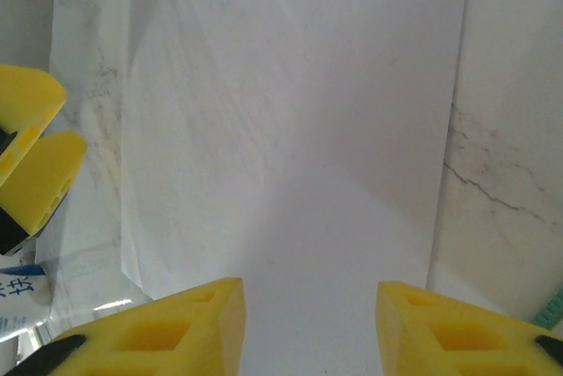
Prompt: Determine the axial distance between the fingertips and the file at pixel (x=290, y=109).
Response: About 6.4 cm

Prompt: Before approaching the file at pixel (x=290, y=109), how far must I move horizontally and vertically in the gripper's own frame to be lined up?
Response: Left: 0.8 cm and up: 2.7 cm

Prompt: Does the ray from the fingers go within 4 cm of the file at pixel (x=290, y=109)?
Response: Yes

